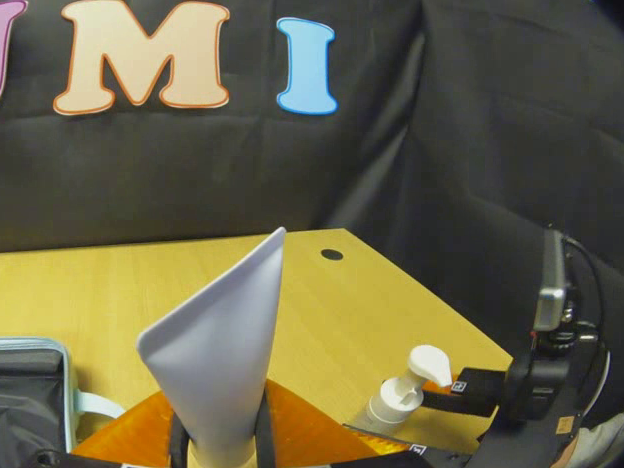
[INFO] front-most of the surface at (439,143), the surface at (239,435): the surface at (239,435)
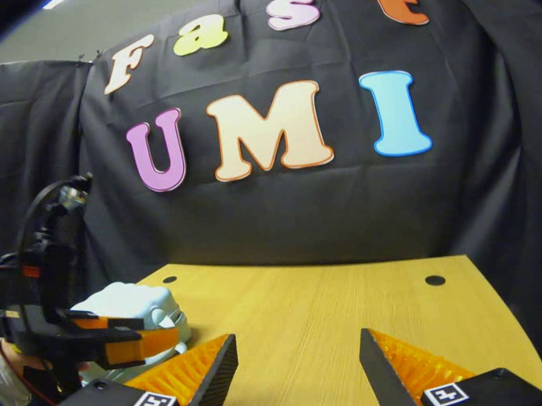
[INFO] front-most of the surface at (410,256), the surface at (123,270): the surface at (410,256)
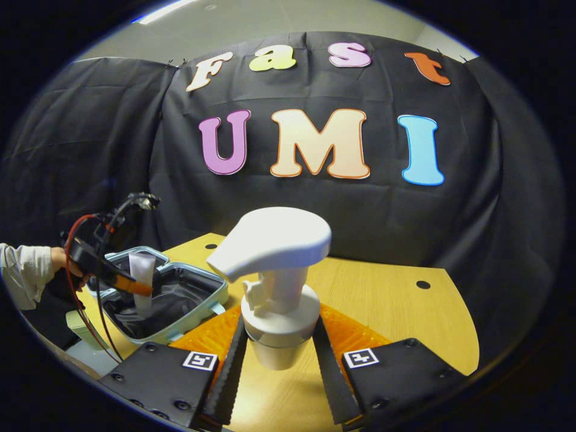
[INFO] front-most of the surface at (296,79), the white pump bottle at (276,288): the white pump bottle at (276,288)
